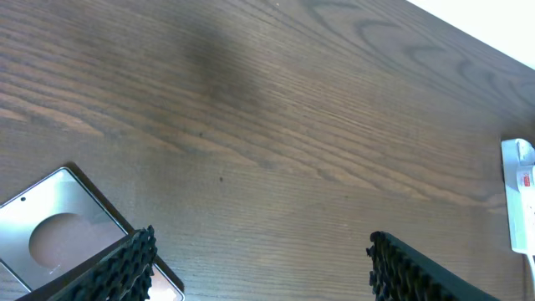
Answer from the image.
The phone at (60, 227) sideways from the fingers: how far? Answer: left: 6.9 in
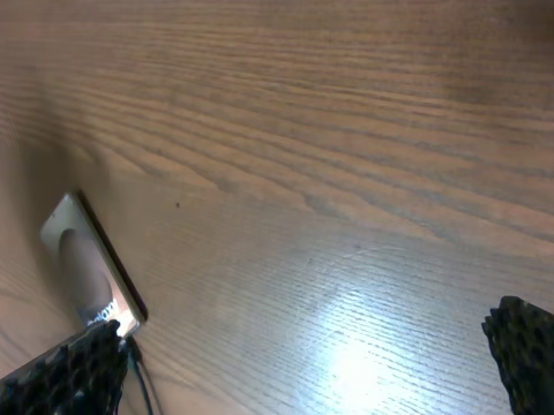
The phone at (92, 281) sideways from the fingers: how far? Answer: left: 8.1 in
